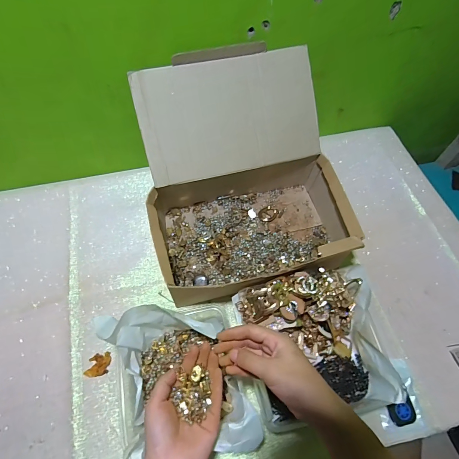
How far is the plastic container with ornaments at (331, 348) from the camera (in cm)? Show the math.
Endpoints: (321, 267), (360, 414)
Actual size ≈ 23.1 cm
Size in the image = sqrt((360 - 321)^2 + (414 - 267)^2) = 152 px
Focal length ≈ 300 px
Depth = focal length * actual size / size in the image = 300 * 23.1 / 152 = 45.6 cm
